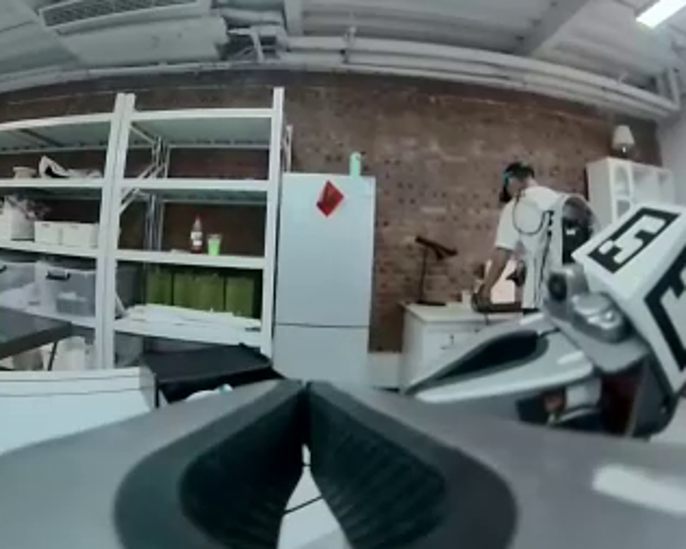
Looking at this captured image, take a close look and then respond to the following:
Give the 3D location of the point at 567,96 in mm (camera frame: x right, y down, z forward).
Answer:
(2185, -1573, 2560)

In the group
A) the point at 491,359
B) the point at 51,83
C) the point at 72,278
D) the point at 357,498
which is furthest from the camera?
the point at 51,83

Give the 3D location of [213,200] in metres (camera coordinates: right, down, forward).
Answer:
(-0.935, -0.525, 2.206)

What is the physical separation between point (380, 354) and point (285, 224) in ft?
4.38

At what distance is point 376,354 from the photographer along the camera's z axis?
257.5 cm

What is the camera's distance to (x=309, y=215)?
1.83 metres

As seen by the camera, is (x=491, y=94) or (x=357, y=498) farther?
(x=491, y=94)

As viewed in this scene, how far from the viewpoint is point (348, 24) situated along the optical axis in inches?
88.46

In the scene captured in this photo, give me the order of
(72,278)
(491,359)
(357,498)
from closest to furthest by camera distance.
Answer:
(357,498), (491,359), (72,278)

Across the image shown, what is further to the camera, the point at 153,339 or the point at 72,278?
the point at 153,339

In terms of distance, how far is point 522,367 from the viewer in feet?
0.61

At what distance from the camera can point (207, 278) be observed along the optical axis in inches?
76.94

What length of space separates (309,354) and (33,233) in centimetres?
229.1

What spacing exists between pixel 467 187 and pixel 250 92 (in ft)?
6.44

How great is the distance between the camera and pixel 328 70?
238.5cm

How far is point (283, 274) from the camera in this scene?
72.37 inches

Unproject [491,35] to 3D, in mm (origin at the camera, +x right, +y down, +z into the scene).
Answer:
(1379, -2010, 2324)

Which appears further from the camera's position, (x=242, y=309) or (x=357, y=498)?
(x=242, y=309)

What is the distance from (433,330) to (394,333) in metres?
0.60

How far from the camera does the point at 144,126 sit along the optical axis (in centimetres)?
180.0

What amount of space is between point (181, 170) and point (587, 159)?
369.8 centimetres

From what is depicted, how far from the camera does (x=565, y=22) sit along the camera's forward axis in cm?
179.2

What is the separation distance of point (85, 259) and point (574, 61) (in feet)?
15.25
